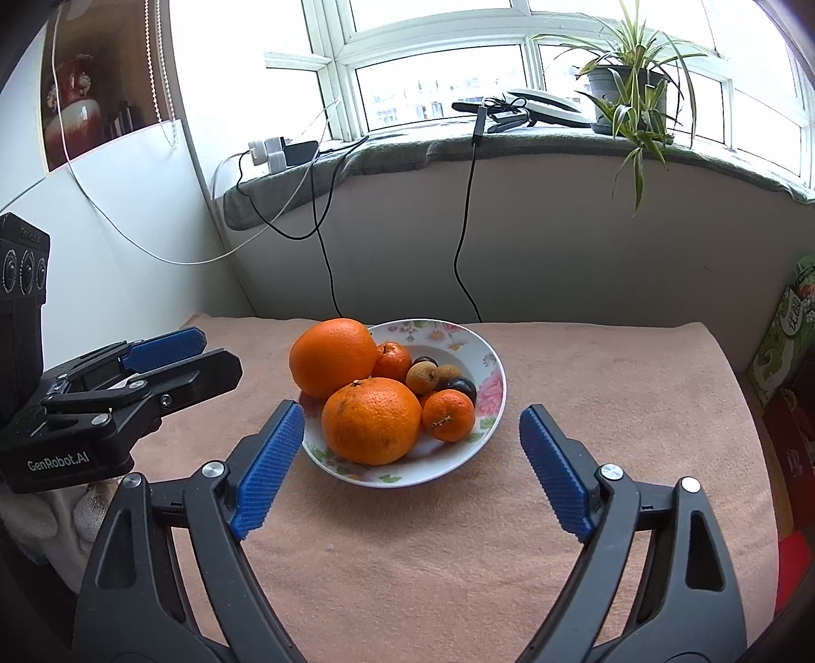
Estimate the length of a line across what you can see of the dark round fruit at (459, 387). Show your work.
True size ≈ 2.8 cm
Edge pixels: (443, 381), (476, 393)
Size in pixels = √((476 − 443)² + (393 − 381)²) = 35 px
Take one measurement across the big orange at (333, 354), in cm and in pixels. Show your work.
True size ≈ 7.5 cm
Edge pixels: (292, 375), (371, 336)
Size in pixels = √((371 − 292)² + (375 − 336)²) = 88 px
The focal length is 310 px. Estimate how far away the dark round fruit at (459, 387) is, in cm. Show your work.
Depth = focal length × true size / size in pixels = 310 × 2.8 / 35 = 24.8 cm
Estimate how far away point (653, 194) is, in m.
0.310
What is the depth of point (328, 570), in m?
0.159
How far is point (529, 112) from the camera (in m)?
0.472
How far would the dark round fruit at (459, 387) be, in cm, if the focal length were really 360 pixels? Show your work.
Depth = focal length × true size / size in pixels = 360 × 2.8 / 35 = 28.8 cm
